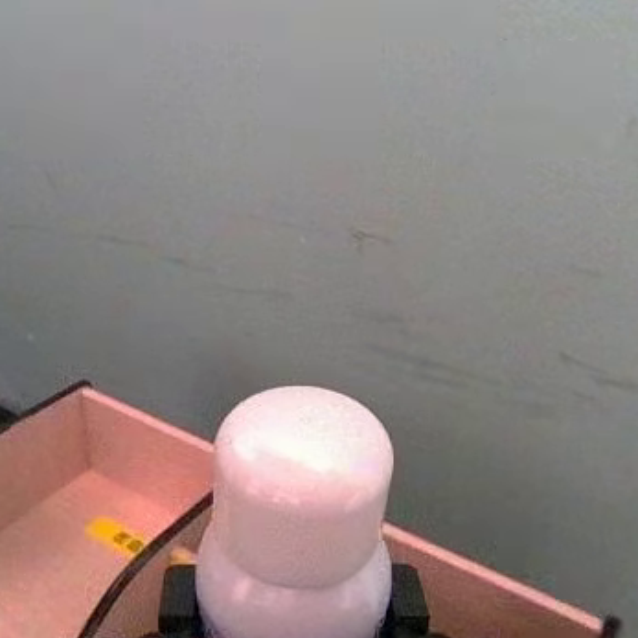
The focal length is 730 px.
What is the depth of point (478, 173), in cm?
31.4
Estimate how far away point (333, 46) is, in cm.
32.7
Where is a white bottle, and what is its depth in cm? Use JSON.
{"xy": [291, 567], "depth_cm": 13.3}
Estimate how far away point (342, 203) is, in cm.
35.8
